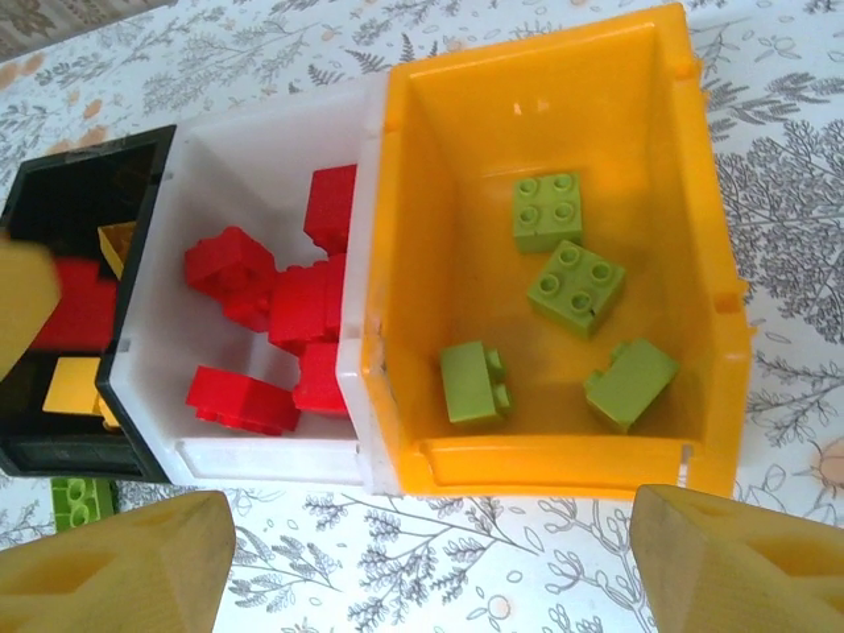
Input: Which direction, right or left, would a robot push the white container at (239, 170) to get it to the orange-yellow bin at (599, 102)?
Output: right
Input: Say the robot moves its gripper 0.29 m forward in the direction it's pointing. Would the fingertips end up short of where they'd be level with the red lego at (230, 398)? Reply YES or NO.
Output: NO
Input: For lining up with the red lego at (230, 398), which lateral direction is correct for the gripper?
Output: left
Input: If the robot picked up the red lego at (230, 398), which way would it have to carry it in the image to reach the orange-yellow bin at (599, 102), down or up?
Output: up
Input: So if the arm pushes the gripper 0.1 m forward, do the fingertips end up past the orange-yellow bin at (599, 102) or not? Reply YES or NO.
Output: NO
